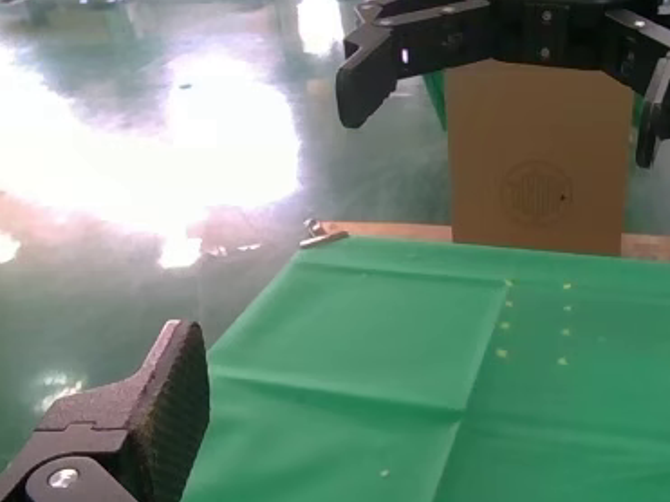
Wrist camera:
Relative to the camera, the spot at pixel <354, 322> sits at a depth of 92.6 cm.
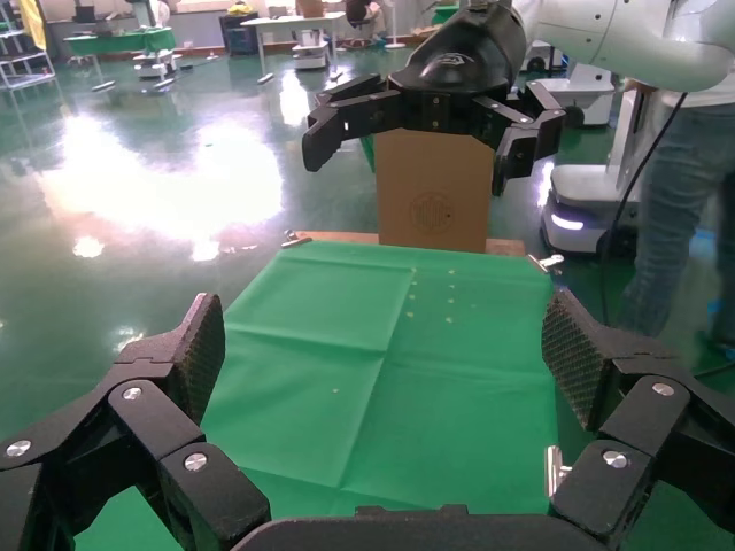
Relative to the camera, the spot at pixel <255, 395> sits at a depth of 72.4 cm.
